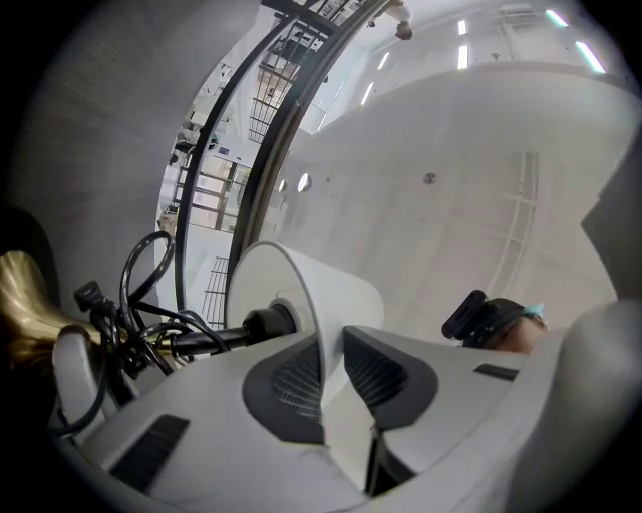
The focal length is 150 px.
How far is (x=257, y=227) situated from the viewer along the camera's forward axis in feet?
1.42

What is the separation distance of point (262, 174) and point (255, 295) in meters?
0.36

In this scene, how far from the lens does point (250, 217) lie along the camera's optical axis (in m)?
0.41

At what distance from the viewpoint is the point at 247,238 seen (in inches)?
16.59

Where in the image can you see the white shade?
(346, 293)

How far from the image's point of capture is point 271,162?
374 mm

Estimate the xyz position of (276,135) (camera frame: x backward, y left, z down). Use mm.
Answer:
(-350, 138, -337)

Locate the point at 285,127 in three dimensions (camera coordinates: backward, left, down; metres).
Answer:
(-0.349, 0.115, -0.364)

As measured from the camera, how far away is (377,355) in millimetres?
71

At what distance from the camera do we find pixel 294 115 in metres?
0.34

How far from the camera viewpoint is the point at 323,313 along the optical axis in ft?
0.32

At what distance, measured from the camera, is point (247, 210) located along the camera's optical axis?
39.8cm
